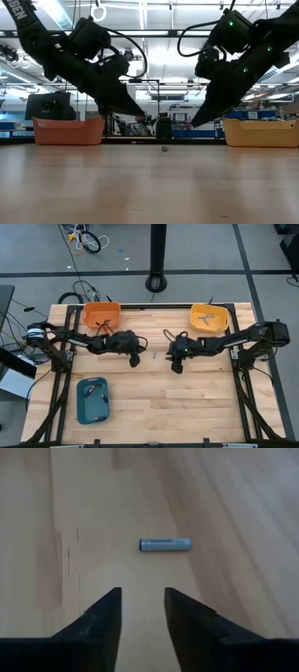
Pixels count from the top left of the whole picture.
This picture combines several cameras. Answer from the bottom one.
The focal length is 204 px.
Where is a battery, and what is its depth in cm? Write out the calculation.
Position in the image: (163, 544)
Opposite edges: (139, 545), (190, 544)
Span in pixels = √((190 − 139)² + (545 − 544)²) = 51 px
Real span ≈ 4.4 cm
Depth = focal length × real span ÷ span in pixels = 204 × 4.4 ÷ 51 = 17.6 cm
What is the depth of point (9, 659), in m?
0.04
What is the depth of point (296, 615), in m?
0.14
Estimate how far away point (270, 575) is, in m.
0.16
